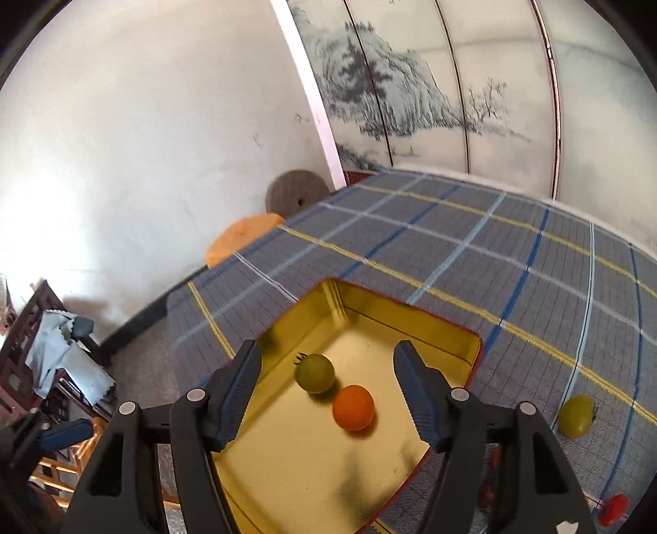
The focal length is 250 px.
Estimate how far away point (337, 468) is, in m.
0.164
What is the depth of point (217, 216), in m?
1.490
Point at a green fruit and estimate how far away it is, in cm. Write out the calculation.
Pixel: (313, 373)
Opposite edges: (294, 372), (334, 374)
Span in the image = sqrt((334 - 294)^2 + (374 - 372)^2) = 40 px
Real span ≈ 3.6 cm
Depth = focal length * real span / span in the image = 250 * 3.6 / 40 = 22.5 cm
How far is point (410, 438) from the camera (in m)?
0.168
